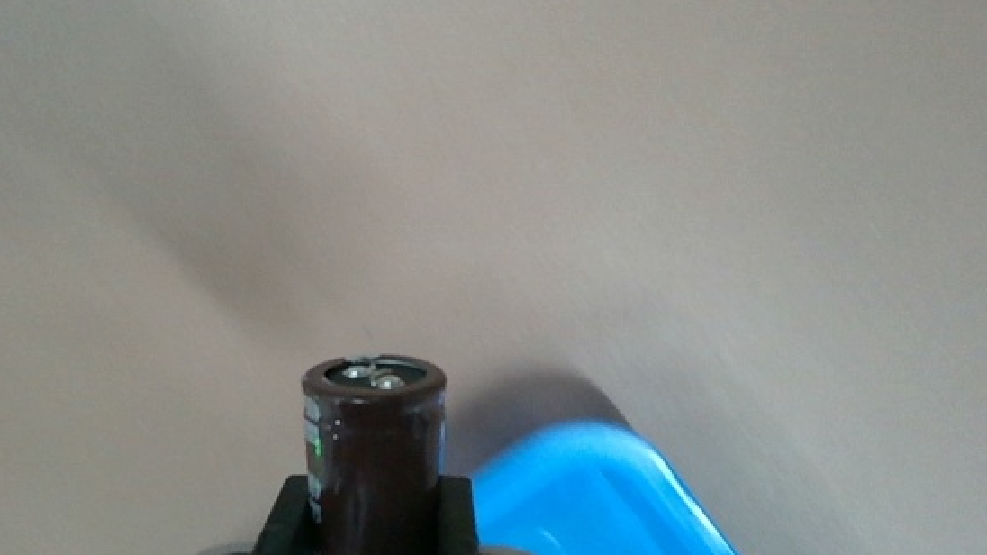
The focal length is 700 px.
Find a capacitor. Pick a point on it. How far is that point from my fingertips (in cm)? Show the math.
Where the fingertips would meet: at (376, 542), depth ≈ 16.4 cm
Capacitor: at (375, 415), depth ≈ 13.2 cm
Ahead = object depth - fingertip depth = 13.2 - 16.4 = -3.2 cm
Right of the fingertips ≈ 0.2 cm
Down from the fingertips ≈ -3.6 cm
Total distance = sqrt(ahead^2 + right^2 + down^2) = sqrt((-3.2)^2 + 0.2^2 + (-3.6)^2) = 4.8 cm
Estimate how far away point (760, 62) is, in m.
0.246
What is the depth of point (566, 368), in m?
0.270
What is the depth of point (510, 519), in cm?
28.0
